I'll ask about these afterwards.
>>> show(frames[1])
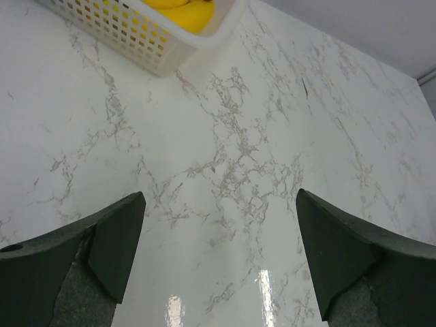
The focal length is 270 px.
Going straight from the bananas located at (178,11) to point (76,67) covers 14 cm.
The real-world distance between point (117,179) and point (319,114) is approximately 37 cm.
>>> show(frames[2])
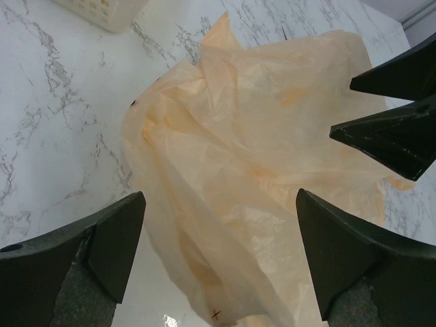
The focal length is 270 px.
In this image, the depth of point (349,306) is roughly 9 cm.
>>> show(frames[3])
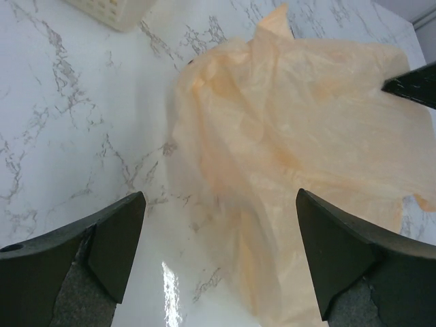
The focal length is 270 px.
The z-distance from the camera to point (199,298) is 25 cm.
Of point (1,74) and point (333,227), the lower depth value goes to point (333,227).
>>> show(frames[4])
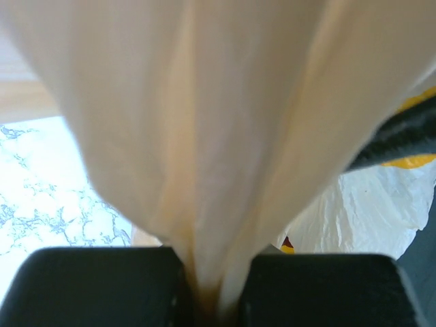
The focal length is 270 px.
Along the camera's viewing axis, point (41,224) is 32 cm out.
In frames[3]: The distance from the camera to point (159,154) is 27 cm.
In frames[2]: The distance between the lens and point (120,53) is 28 cm.
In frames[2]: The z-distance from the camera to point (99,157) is 24 cm.
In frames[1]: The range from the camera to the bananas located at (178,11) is 32 cm.
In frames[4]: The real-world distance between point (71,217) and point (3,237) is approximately 9 cm.
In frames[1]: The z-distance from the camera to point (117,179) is 27 cm.
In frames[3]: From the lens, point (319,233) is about 11 cm away.
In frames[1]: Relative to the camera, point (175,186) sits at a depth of 30 cm.
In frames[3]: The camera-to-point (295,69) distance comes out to 25 cm.
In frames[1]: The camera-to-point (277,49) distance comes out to 51 cm.
